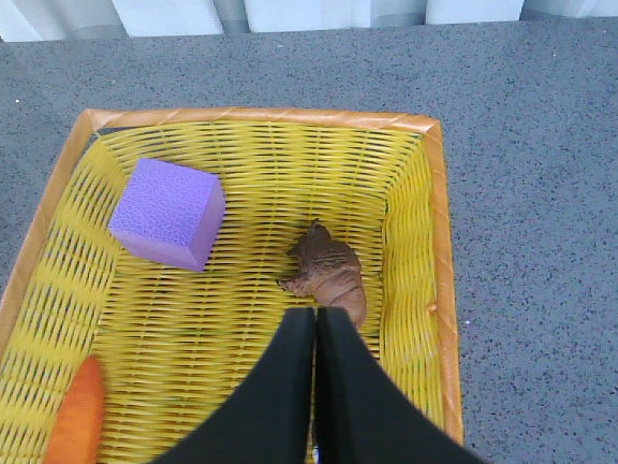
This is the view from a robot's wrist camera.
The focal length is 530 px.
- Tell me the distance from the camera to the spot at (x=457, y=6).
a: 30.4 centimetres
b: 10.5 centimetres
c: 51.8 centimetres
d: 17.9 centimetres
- c
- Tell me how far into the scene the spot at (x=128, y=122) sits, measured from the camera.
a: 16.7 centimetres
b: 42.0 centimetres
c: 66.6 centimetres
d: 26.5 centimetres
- b
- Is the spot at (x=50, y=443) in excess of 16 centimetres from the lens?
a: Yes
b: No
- a
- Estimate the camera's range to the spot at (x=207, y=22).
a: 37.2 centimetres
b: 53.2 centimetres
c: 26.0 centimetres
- b
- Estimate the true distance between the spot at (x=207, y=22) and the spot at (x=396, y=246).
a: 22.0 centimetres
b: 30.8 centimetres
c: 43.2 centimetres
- b
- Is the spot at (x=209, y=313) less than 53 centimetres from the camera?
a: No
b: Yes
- b
